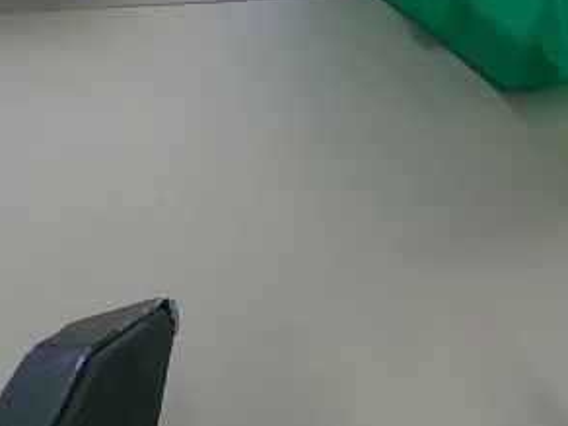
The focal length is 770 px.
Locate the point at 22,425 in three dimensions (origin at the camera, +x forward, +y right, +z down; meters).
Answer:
(0.069, -0.023, 0.019)

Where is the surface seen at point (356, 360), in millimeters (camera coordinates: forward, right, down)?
(154, 15, 30)

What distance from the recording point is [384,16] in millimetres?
289

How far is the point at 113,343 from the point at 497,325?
0.10 m

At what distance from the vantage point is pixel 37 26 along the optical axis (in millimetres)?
251

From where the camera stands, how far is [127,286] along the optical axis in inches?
6.57

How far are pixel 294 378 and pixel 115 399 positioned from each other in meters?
0.07

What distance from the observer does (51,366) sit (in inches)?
3.02

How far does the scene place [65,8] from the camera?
0.859 ft

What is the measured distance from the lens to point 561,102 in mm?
248

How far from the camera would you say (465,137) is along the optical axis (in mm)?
225

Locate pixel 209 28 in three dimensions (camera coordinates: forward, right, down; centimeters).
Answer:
(26.4, -2.4, -6.0)

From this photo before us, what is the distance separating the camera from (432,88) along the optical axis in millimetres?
248

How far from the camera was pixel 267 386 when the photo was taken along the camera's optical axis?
0.486ft

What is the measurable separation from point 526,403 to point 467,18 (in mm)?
152
